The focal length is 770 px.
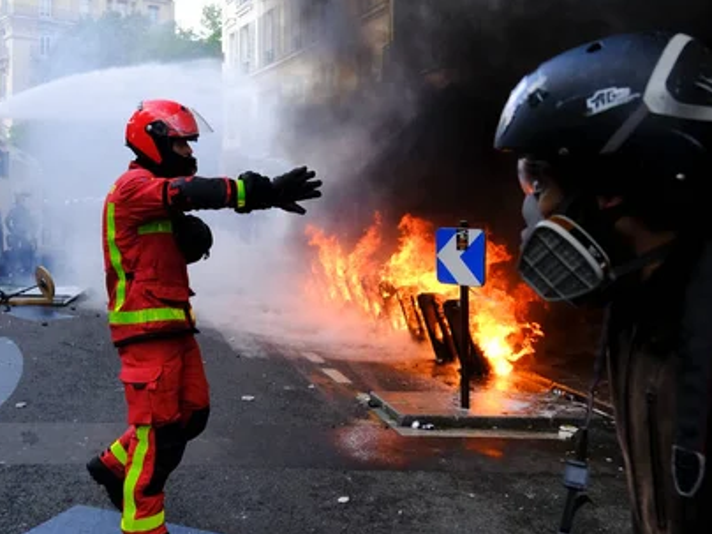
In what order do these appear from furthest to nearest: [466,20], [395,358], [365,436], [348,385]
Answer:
[466,20] → [395,358] → [348,385] → [365,436]

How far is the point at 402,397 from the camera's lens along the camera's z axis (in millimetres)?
6334

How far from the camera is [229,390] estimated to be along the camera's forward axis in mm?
6712

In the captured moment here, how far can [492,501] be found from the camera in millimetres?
4245

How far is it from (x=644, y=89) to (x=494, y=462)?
4.00m

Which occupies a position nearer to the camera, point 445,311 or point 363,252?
point 445,311

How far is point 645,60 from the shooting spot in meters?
1.29

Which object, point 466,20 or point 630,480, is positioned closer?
point 630,480

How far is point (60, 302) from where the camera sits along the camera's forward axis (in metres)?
11.8

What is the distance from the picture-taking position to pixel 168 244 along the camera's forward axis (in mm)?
3335

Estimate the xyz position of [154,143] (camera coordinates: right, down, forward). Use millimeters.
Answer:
(-888, -543, 3374)

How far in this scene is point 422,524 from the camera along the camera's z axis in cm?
389

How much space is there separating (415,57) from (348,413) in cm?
652

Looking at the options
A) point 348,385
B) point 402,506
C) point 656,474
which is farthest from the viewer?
point 348,385

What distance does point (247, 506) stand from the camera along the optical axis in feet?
13.3

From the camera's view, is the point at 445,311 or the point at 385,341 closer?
the point at 445,311

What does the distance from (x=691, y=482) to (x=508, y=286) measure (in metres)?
7.57

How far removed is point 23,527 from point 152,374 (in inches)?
48.1

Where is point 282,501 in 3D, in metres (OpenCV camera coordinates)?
(-0.39, 1.26, 4.14)

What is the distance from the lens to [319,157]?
13391mm

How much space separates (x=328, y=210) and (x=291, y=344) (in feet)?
14.9

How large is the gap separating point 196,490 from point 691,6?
22.9 ft

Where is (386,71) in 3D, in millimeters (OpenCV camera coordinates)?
(450, -2884, 11480)
